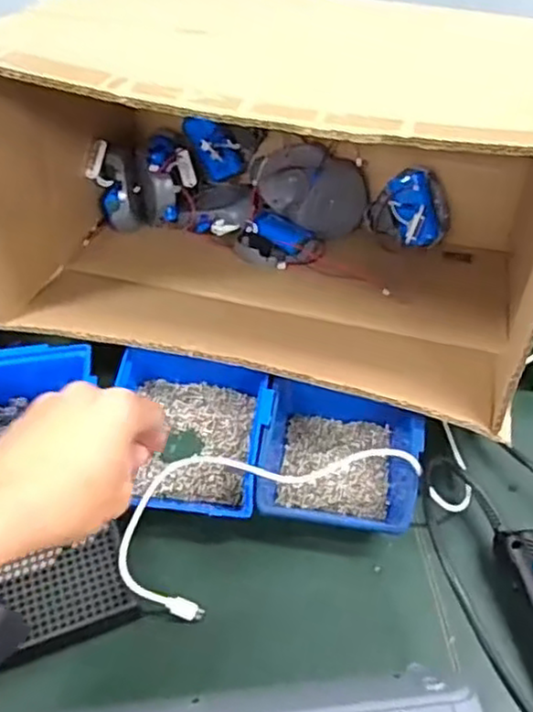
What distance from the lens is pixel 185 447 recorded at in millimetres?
552

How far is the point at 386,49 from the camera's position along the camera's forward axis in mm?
548

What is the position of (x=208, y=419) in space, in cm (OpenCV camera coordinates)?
(-4.6, 5.1, 55.9)

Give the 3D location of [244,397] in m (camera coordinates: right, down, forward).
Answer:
(-0.018, 0.034, 0.569)

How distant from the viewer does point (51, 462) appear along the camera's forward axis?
1.176ft

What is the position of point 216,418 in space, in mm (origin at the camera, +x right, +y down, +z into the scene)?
(-40, 50, 559)

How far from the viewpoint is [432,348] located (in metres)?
0.605

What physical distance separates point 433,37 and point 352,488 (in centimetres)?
36.5

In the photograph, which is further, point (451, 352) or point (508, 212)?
point (508, 212)

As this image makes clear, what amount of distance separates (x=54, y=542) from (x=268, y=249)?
400 millimetres

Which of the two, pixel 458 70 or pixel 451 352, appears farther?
pixel 451 352

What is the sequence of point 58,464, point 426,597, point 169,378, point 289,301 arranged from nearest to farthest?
1. point 58,464
2. point 426,597
3. point 169,378
4. point 289,301

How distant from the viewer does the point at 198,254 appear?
67.0 cm

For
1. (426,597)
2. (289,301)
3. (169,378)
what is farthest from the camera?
(289,301)

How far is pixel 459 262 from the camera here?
2.233 ft

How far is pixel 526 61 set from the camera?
1.621 feet

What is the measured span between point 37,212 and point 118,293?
0.320 ft

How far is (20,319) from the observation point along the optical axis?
0.567 m

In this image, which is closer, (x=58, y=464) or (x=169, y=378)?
(x=58, y=464)

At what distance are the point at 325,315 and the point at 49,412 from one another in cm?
31.2

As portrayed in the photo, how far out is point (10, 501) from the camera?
33.9cm

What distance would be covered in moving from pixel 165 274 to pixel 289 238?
0.126 meters

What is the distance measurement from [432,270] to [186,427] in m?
0.288
